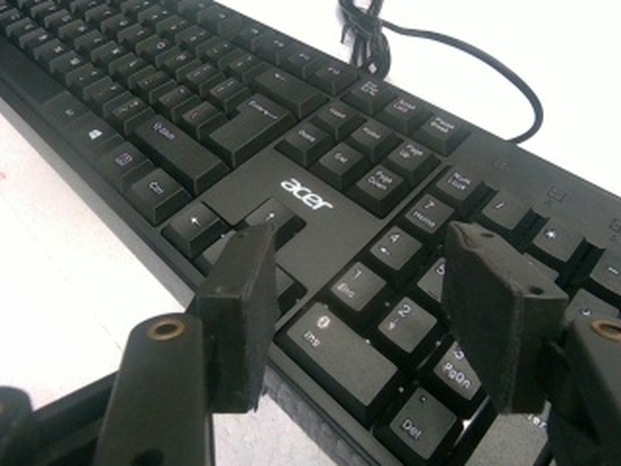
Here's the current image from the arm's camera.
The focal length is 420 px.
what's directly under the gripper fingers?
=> The right-hand part of a keyboard, around the arrow keys and number pad, is under the gripper fingers.
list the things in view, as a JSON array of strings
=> ["black keyboard", "black cable", "gripper fingers", "white surface"]
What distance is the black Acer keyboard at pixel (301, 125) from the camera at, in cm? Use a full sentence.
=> The image puts the black Acer keyboard at pixel (301, 125) at a depth of 18.0cm.
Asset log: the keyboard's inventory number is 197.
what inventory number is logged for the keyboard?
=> The keyboard's inventory number is 197.
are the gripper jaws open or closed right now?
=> The gripper jaws are open, with a gap between them.
